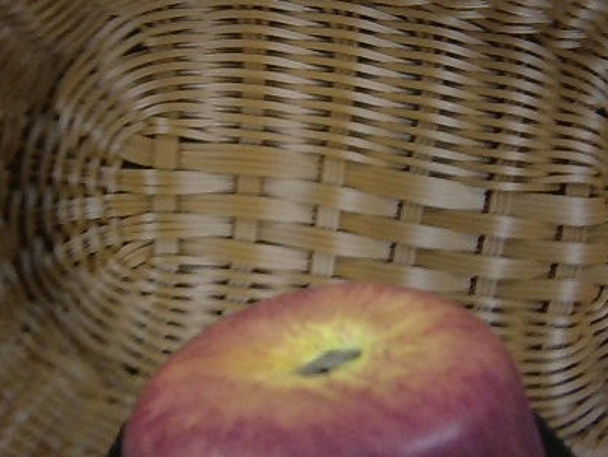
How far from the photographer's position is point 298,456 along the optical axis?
0.382ft

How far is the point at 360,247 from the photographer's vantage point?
0.268m

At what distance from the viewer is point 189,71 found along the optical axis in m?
0.255

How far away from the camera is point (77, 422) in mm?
234

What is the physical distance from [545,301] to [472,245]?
0.039m

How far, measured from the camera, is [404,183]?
27.0cm

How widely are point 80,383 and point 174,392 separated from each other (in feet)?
0.414

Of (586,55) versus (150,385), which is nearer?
(150,385)

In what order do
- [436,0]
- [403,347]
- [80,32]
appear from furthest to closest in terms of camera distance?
[436,0] → [80,32] → [403,347]

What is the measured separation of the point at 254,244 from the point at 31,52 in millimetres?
103

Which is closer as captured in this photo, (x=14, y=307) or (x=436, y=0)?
(x=14, y=307)

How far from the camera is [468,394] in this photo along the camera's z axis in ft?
0.425

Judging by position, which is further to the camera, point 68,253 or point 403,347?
point 68,253

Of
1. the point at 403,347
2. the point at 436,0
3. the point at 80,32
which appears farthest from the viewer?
the point at 436,0

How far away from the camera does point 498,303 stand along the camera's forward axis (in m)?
0.280

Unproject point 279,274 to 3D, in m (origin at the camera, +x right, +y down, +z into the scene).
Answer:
(-0.009, 0.017, 0.261)

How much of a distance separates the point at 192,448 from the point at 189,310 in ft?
0.450

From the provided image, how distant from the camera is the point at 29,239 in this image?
0.248 meters

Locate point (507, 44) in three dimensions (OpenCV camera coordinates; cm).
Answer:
(8.1, -7.3, 27.6)

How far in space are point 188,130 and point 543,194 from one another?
14.2cm

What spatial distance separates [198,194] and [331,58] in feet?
0.238

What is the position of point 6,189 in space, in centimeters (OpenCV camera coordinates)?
(-10.6, -1.4, 24.6)

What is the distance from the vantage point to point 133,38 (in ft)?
0.816
